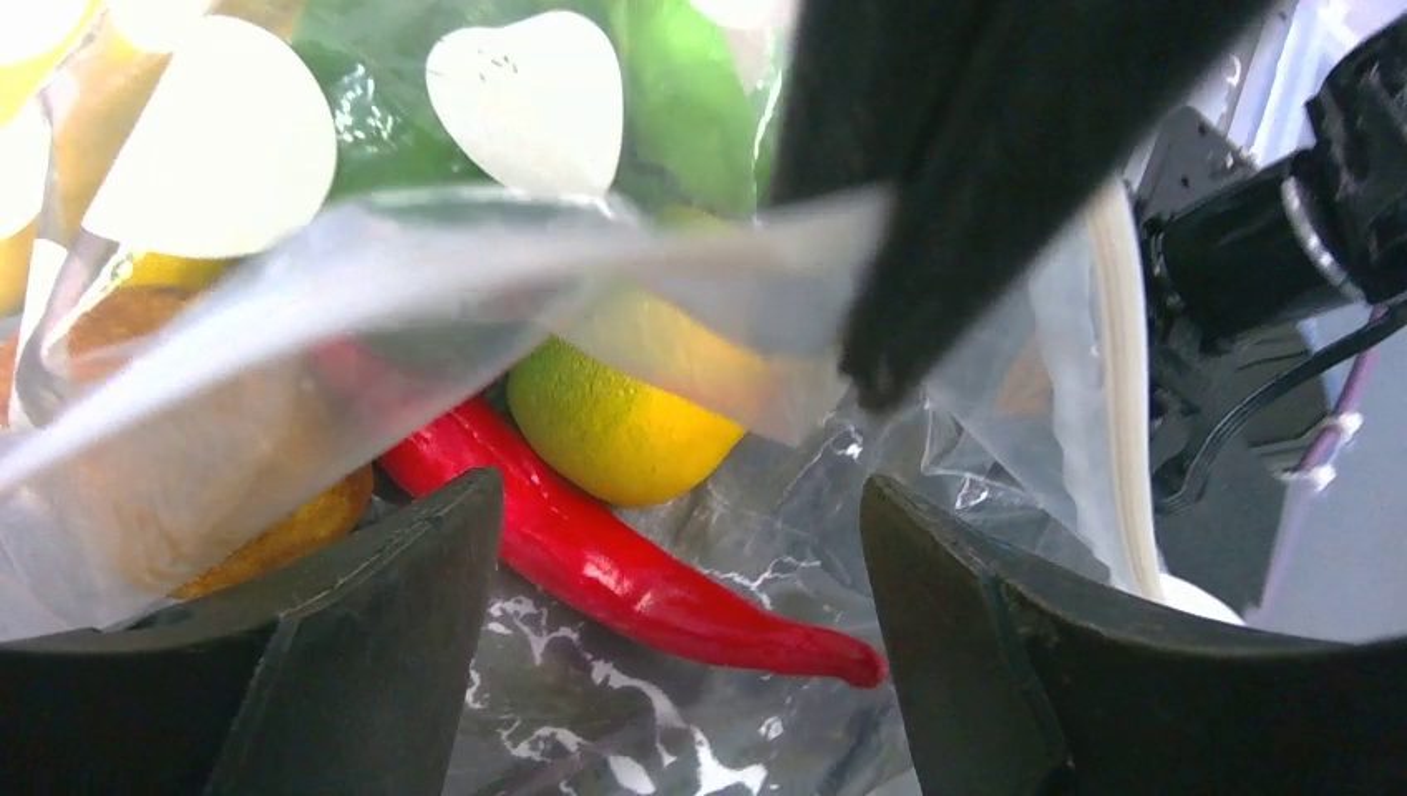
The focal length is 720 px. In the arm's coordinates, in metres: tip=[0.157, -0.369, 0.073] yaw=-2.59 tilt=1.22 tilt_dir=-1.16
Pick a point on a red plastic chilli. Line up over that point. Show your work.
Red plastic chilli: at (631, 571)
Where the gripper would land: (649, 507)
Error right in the image ≈ -0.004 m
Error up in the image ≈ -0.015 m
Image right, in the arm's axes = (cos(yaw), sin(yaw)) = (cos(-2.59), sin(-2.59)) = (-0.852, -0.524)
Image up, in the arm's axes = (-sin(yaw), cos(yaw)) = (0.524, -0.852)
Move = error right · image right + error up · image up = -0.004 · (-0.852, -0.524) + (-0.015) · (0.524, -0.852) = (-0.004, 0.015) m
Goal = tip + move = (0.157, -0.369) + (-0.004, 0.015) = (0.153, -0.354) m
Length of the move = √((-0.004)² + 0.015²) = 0.016 m
Lined up before moving (within 0.02 m)? 0.016 < 0.02, so yes
